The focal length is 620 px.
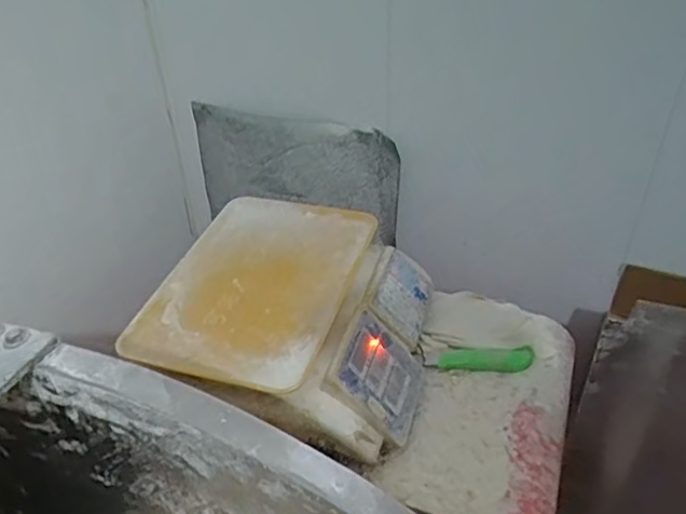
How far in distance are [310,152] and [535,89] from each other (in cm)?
38.3

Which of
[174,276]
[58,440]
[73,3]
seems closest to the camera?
[58,440]

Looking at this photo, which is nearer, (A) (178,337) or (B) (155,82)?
(A) (178,337)

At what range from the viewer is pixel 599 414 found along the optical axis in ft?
3.31

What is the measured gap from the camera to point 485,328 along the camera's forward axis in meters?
0.89

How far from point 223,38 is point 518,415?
856mm

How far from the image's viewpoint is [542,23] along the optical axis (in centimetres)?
80.2

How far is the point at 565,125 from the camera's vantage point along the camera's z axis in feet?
2.69

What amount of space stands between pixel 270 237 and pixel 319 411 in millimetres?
289

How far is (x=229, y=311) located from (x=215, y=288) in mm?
46

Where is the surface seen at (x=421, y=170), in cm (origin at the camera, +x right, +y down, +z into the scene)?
(15.9, -17.6, 126.3)

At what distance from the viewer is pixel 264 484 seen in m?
0.46

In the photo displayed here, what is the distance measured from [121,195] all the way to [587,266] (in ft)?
2.79

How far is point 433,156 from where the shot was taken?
1215 mm

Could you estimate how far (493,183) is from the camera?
1081mm

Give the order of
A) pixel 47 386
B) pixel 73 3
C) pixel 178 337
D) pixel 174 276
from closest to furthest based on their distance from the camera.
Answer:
pixel 47 386 → pixel 178 337 → pixel 174 276 → pixel 73 3

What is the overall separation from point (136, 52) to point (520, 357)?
2.659ft

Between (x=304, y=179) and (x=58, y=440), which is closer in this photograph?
(x=58, y=440)

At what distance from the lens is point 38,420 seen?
1.788 ft

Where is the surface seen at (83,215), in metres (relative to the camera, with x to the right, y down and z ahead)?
(-0.490, -0.078, 1.175)

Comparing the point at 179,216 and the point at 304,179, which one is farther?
the point at 179,216

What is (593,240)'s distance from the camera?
0.96 m

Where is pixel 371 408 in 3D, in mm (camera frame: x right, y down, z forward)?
(33, 173, 710)
